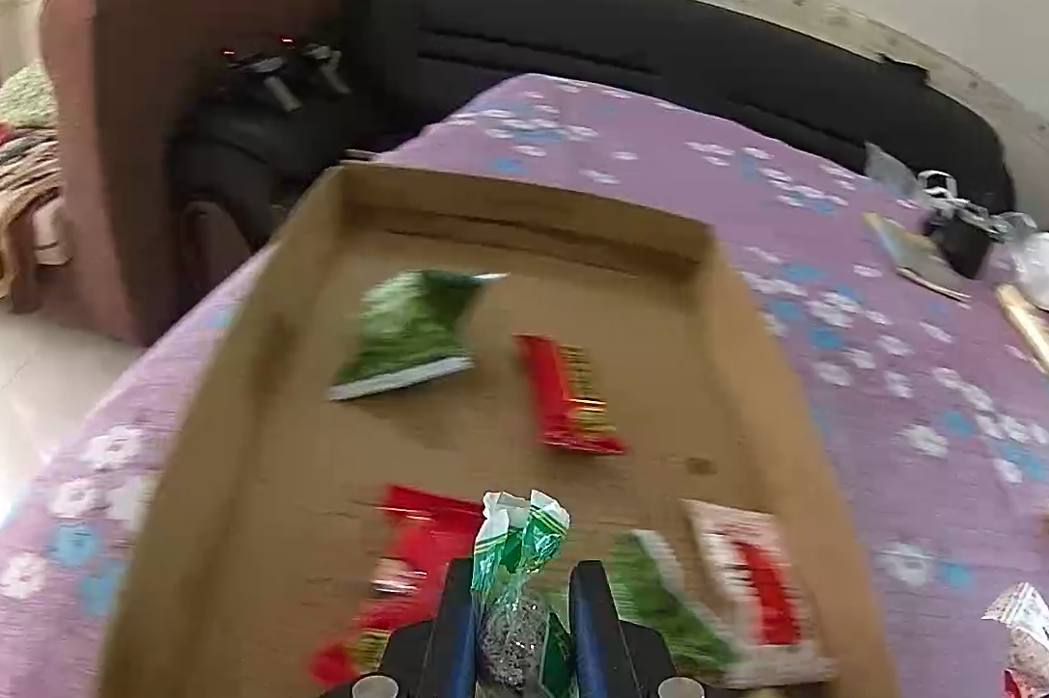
Using a heat-style depth colormap where near is light and far is dark, would the long red pack near (x=568, y=399) or the small green candy near (x=526, y=628) be the darker patch? Answer the small green candy near (x=526, y=628) or the long red pack near (x=568, y=399).
the long red pack
After mirroring the image top-to-bottom, is the box near (x=752, y=336) on the right or left side?
right
Suppose a person claims the small green candy near (x=526, y=628) is farther from the lens than the big green pack near (x=408, y=330). Is that person right or wrong?
wrong
Suppose the image is a map with north at the bottom. Is the long red pack near (x=568, y=399) north of the dark green pack near (x=660, y=605)?
no
